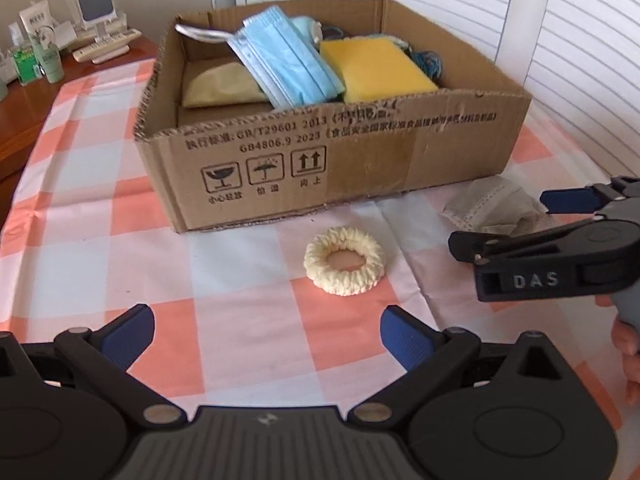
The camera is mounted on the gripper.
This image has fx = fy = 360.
Figure out whether the yellow sponge @ (374, 70) or the cardboard box @ (222, 166) is nearer the camera.
=> The cardboard box
Compared to 0.7 inches, is the cream scrunchie @ (334, 281) wider?
=> Yes
Tell me how far into the scene the cream scrunchie @ (334, 281) sits, measured from the camera. (in inches)
=> 7.2 inches
